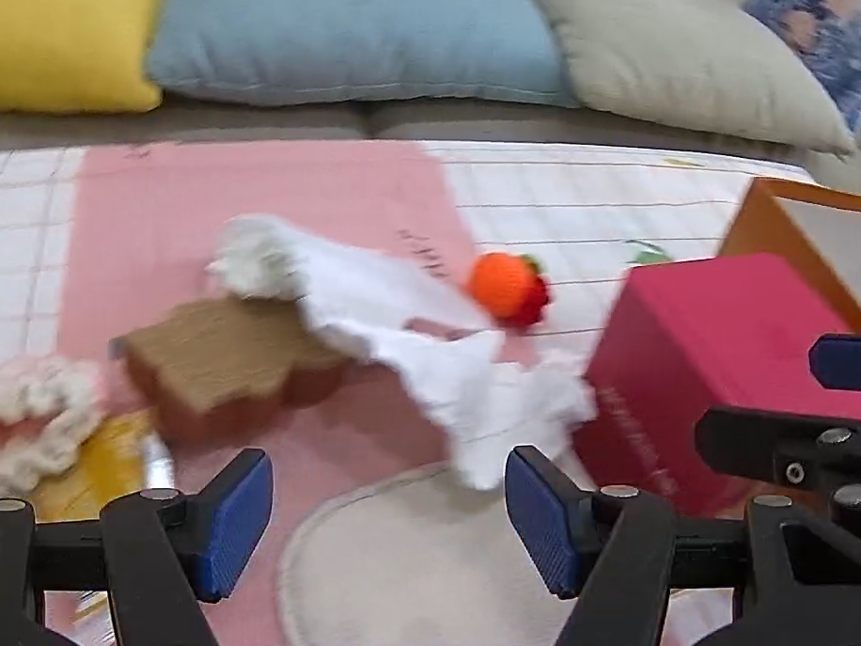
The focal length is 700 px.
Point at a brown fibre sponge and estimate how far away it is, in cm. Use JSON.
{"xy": [215, 370], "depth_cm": 32.3}
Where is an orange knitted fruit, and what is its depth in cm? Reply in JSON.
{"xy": [503, 281], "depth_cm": 43.1}
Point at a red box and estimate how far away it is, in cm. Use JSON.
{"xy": [716, 332], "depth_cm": 28.4}
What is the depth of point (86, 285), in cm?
41.8
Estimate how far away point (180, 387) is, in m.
0.31
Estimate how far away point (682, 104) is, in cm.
68.6
